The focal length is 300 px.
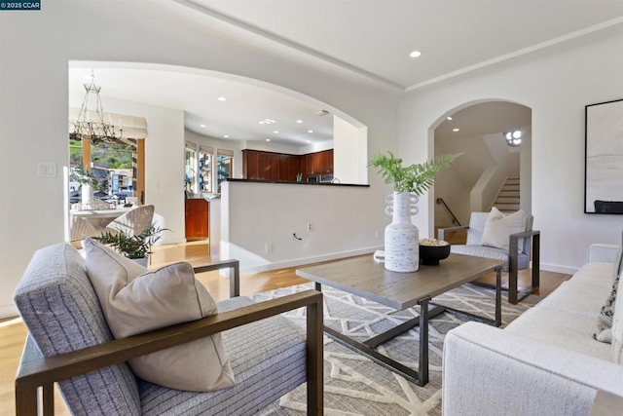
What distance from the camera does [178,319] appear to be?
81 cm

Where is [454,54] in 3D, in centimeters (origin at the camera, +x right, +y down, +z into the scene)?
(171, -184, 353)

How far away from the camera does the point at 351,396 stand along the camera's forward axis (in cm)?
138

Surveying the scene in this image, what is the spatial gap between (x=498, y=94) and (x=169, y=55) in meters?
4.02

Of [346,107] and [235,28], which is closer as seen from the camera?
[235,28]

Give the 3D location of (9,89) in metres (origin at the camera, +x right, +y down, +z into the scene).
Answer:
(-2.31, -0.91, 2.26)

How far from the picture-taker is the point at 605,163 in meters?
3.15

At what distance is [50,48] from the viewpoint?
2.40 meters

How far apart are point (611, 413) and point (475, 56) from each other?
13.4 ft

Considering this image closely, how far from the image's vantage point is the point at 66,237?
2566 millimetres

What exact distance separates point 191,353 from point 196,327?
79 mm

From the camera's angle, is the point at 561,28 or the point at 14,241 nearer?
the point at 14,241

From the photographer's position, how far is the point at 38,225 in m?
2.38

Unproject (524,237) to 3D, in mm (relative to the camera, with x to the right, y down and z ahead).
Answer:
(1936, 266, 2686)

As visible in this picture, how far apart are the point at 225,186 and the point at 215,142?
5125mm

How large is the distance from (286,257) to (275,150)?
5.66 meters

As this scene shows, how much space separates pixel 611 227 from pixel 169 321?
4323 millimetres

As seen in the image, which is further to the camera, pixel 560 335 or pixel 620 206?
pixel 620 206

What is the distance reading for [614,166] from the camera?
3.10 meters

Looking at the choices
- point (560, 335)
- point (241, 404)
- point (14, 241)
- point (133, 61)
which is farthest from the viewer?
point (133, 61)

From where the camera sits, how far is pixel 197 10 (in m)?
2.65

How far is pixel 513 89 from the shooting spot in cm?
380

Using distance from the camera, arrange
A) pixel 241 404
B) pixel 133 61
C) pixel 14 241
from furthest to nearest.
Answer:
pixel 133 61, pixel 14 241, pixel 241 404
